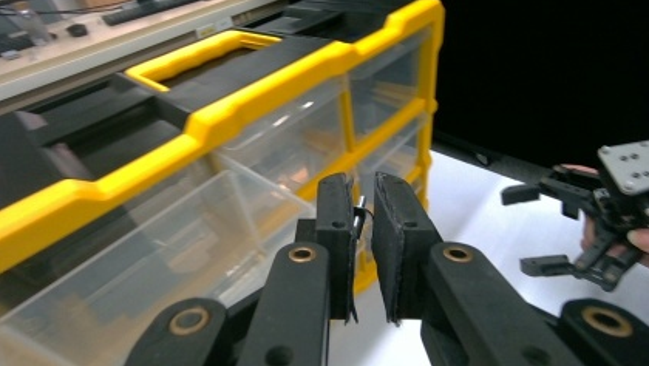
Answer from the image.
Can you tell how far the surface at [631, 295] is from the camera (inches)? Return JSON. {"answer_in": 16}
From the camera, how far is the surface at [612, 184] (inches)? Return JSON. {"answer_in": 13}
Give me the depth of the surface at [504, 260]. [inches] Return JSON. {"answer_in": 18}
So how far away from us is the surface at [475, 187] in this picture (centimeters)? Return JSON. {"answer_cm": 55}
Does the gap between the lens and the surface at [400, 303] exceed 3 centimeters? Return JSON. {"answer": true}
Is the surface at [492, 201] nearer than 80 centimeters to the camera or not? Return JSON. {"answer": true}
